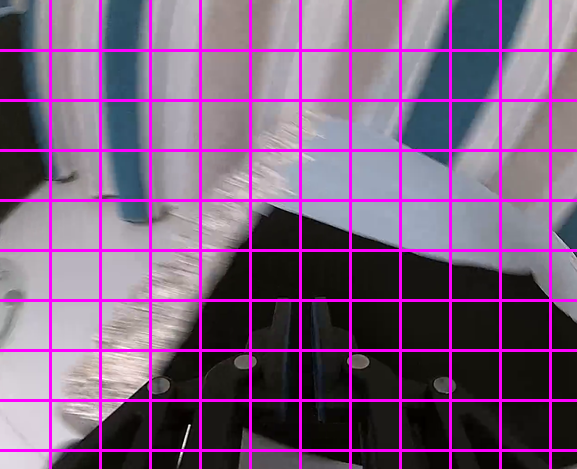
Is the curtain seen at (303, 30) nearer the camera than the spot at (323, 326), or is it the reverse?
The spot at (323, 326) is closest.
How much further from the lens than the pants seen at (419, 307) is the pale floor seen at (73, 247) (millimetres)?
About 446 mm.
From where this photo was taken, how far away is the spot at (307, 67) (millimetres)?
About 485 mm from the camera.
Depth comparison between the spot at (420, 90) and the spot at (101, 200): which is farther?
The spot at (101, 200) sits farther back.
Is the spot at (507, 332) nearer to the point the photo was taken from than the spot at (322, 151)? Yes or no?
Yes.
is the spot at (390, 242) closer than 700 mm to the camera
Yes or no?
Yes.
